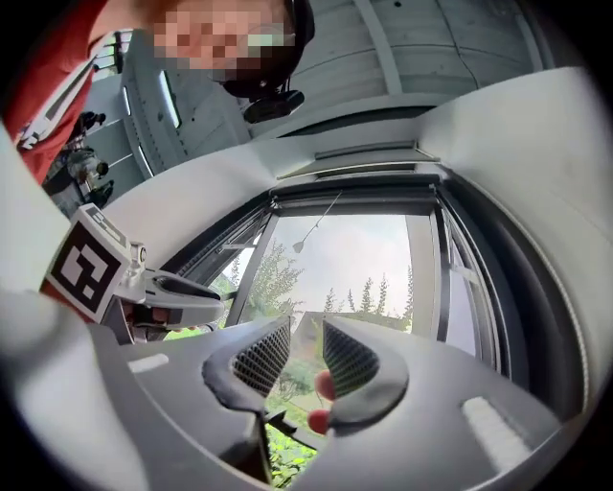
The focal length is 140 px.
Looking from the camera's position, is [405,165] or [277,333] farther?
[405,165]

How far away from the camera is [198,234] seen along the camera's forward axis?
0.421 meters

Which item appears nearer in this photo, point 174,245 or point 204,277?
point 174,245

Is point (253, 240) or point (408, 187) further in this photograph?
point (253, 240)

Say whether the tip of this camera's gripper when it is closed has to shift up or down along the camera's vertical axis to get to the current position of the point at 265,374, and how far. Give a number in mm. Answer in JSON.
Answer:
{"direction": "down", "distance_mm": 31}

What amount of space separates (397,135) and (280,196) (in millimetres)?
888

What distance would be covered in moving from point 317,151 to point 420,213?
3.143ft

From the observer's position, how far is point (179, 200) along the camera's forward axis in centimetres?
34.8

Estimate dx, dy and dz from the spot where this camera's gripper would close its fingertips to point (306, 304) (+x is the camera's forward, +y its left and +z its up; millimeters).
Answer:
(345, -9, -134)

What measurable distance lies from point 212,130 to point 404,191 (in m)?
2.634

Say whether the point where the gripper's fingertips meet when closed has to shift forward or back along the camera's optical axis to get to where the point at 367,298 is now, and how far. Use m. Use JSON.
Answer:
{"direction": "forward", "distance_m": 0.282}

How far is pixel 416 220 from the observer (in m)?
0.415

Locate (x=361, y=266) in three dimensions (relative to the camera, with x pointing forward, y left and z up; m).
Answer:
(0.436, -0.173, -0.060)

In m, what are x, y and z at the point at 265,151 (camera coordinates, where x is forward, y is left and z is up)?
(0.620, 0.199, 0.471)

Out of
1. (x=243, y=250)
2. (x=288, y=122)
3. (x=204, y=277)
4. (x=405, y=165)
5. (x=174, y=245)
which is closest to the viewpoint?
(x=174, y=245)

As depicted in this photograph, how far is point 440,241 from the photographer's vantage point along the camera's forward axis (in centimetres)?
31.2

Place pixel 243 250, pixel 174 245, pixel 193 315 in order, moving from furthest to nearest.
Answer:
pixel 243 250 > pixel 174 245 > pixel 193 315

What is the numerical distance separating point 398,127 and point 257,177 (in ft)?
3.138

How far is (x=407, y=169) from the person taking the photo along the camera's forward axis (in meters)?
0.812

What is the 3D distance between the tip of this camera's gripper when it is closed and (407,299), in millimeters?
380

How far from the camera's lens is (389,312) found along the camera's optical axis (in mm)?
347

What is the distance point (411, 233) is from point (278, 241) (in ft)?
1.681

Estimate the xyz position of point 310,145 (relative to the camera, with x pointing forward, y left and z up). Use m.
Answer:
(0.971, -0.033, 0.777)

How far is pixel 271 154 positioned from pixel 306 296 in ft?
2.266

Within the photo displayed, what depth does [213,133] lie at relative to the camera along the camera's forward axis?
5.345 feet

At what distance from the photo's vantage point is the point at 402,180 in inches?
15.39

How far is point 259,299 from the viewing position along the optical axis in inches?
20.85
